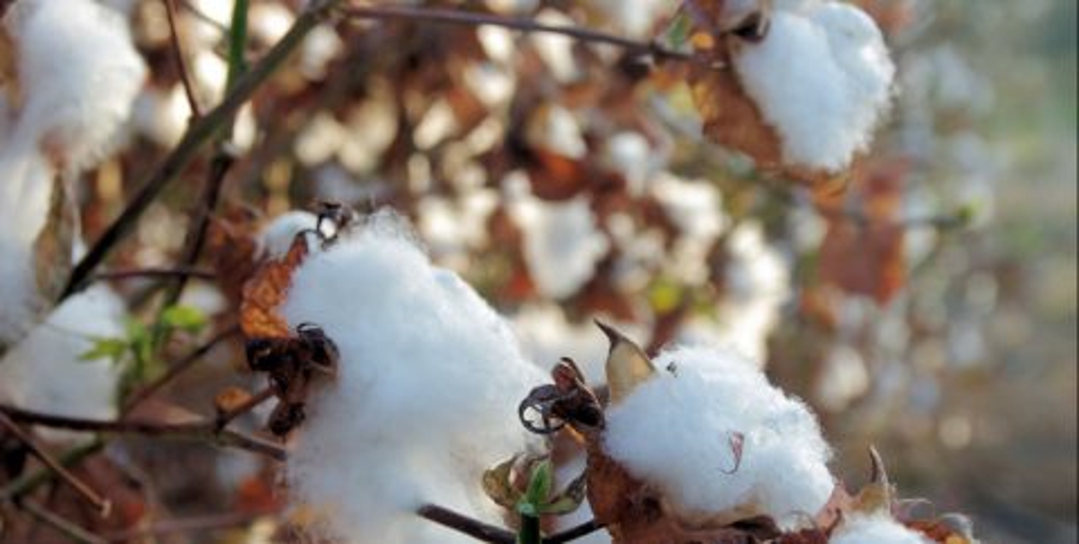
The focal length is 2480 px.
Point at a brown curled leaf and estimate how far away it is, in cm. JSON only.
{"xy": [270, 293], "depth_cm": 63.5}
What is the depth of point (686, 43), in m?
0.750
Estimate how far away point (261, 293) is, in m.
0.634
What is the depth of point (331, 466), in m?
0.606
